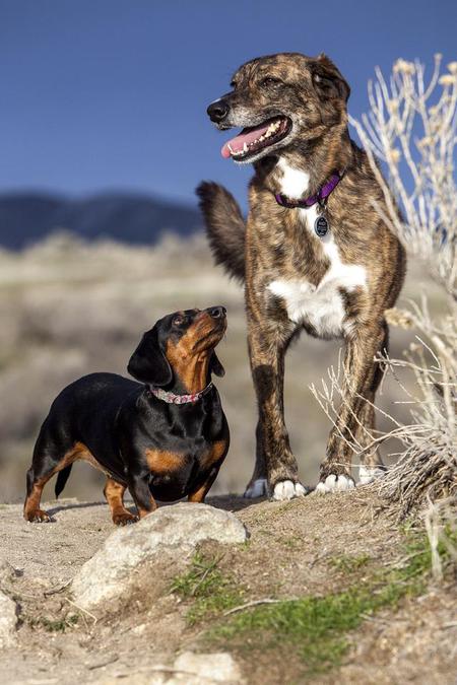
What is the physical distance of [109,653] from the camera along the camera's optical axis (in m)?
4.06

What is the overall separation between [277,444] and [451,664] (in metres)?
3.09

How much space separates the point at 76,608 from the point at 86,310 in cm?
2619

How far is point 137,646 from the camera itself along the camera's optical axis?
4027 millimetres

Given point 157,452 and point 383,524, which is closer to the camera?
point 383,524

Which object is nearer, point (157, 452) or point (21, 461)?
point (157, 452)

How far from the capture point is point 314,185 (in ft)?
20.7

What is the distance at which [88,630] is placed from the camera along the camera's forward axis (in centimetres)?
436

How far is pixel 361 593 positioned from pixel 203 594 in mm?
709

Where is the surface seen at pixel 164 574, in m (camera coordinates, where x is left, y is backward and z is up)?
(0.28, -4.42, -1.01)

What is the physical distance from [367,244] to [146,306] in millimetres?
27189

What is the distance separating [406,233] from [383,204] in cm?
229

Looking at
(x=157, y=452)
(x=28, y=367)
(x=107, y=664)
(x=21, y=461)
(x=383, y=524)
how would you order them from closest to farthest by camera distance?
(x=107, y=664) → (x=383, y=524) → (x=157, y=452) → (x=21, y=461) → (x=28, y=367)

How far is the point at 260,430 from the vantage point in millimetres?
7348

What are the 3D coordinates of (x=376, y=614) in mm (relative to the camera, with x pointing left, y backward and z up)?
(-544, -3752, -1001)

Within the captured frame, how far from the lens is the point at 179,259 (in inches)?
2233

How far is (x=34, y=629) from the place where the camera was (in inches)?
173

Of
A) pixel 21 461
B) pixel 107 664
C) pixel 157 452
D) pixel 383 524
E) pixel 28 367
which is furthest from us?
pixel 28 367

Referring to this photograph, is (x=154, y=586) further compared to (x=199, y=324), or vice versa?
(x=199, y=324)

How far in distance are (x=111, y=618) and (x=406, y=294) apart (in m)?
3.19

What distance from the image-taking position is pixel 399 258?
21.1 feet

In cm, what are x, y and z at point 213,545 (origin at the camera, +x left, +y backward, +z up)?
(7, -456, -91)

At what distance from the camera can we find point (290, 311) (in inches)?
250
